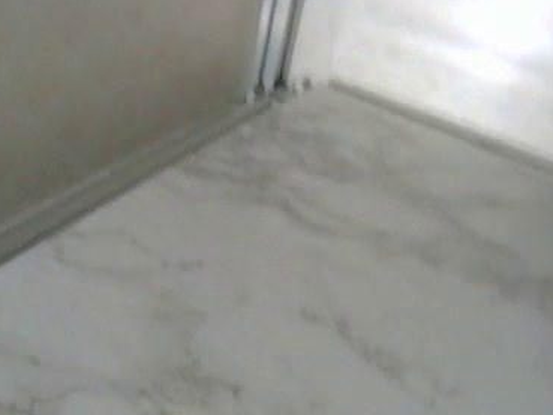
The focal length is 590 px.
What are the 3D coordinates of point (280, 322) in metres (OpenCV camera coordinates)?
(0.002, 0.062, 0.310)

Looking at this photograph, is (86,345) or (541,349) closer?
(86,345)

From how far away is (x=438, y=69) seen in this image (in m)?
0.586

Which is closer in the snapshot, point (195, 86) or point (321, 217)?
point (321, 217)

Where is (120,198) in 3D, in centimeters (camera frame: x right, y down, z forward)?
(-10.0, -0.5, 38.1)

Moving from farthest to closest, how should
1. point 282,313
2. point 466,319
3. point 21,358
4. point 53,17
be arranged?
1. point 53,17
2. point 466,319
3. point 282,313
4. point 21,358

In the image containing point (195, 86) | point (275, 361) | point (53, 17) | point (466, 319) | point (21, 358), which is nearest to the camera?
point (21, 358)

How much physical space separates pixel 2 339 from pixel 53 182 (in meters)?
0.183

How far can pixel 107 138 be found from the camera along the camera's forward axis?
466 millimetres

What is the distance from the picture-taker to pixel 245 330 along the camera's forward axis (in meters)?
0.299

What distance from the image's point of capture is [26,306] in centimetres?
28.6

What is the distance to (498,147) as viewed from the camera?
0.570 meters

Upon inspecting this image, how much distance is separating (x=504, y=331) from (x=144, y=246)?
0.216 meters

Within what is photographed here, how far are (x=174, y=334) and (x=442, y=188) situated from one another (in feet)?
0.902

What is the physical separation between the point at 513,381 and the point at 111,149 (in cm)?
34.0

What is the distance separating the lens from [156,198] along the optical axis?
387 mm

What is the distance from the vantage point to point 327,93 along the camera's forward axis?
1.972ft

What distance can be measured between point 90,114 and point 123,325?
0.678 ft

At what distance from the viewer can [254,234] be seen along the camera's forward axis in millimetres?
373

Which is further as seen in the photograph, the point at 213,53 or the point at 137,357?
the point at 213,53

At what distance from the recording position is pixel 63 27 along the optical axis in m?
0.385

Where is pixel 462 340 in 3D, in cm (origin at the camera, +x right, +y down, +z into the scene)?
(10.5, 7.5, 32.4)

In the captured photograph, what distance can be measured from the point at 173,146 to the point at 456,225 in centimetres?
23.9
